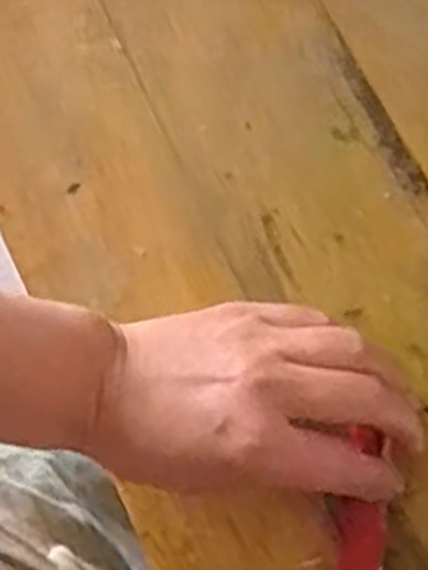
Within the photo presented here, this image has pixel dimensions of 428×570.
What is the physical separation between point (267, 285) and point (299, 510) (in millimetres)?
99

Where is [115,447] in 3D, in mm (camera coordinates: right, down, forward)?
(-39, 63, 396)

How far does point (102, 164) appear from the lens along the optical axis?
0.47 m

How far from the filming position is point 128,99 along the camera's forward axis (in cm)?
47.3

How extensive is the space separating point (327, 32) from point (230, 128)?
7.3 centimetres

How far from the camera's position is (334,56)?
47.8 cm

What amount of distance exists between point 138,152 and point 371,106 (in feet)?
0.39

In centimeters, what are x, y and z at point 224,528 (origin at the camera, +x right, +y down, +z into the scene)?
(0.4, 10.4, 44.1)

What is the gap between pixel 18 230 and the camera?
1.508 ft

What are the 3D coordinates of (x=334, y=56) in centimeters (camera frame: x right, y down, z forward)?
(6.1, -11.6, 47.8)

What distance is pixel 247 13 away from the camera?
482mm

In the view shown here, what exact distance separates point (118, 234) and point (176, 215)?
0.03 meters

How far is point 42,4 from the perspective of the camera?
1.569ft

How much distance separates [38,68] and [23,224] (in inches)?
3.16

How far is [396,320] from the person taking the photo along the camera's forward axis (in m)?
0.46

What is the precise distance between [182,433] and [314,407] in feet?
0.17

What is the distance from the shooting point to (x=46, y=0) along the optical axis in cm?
47.9

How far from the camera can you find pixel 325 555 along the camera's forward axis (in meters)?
0.44
